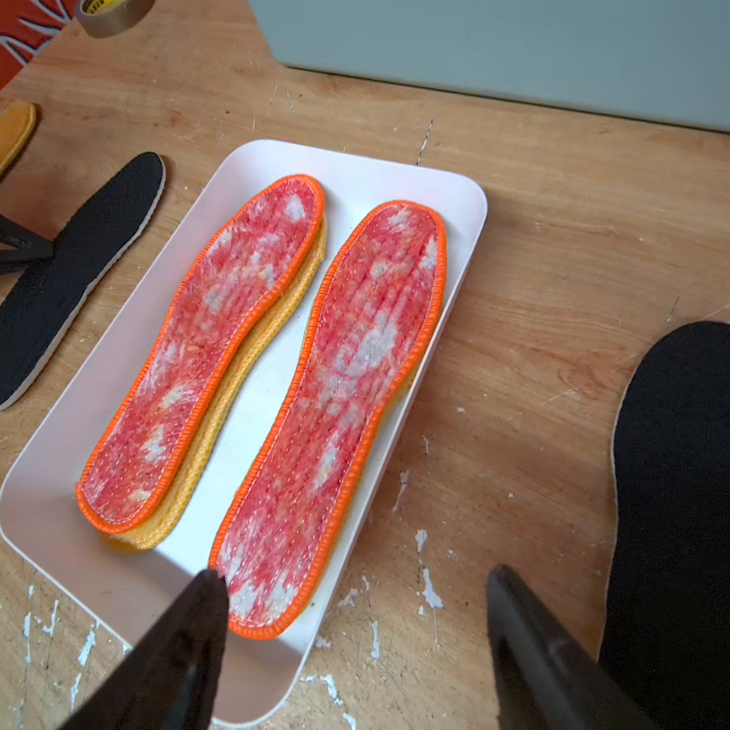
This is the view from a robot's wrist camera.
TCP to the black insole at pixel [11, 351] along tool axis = 0.21 meters
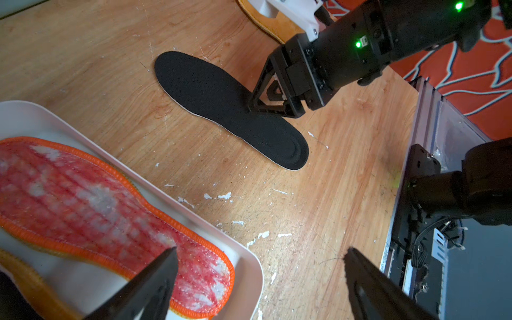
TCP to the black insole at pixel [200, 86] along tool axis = 0.19 meters
